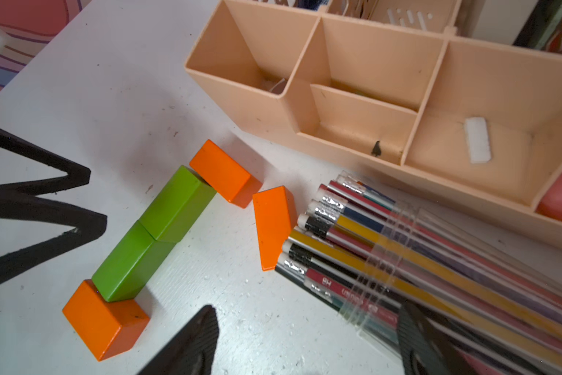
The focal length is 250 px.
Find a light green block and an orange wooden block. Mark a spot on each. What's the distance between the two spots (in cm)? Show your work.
Light green block: pixel (186, 195), depth ≈ 22.3 cm
Orange wooden block: pixel (220, 171), depth ≈ 22.4 cm
Gap across the image ≈ 3.7 cm
Depth gap = 22.4 − 22.3 = 0.1 cm
Straight-line distance = √(gap across the image² + depth gap²) = √(3.7² + 0.1²) = 3.7 cm
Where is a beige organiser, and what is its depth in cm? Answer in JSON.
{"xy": [386, 79], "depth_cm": 19.1}
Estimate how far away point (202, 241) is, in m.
0.239
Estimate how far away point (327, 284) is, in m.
0.130
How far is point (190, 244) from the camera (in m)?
0.241
